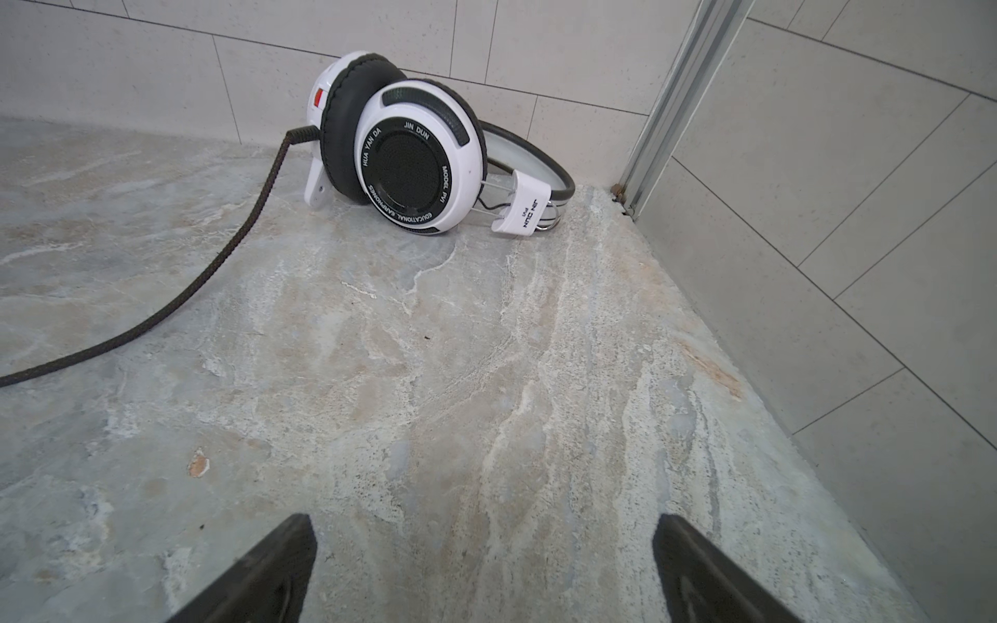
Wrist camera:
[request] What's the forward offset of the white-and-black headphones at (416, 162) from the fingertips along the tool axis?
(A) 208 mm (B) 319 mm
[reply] (A)
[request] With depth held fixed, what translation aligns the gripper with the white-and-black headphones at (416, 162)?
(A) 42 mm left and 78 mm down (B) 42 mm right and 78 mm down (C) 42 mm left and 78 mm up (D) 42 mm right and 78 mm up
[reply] (C)
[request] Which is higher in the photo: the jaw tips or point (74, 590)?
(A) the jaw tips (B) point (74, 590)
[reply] (A)
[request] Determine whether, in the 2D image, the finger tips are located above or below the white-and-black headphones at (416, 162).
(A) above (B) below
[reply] (B)
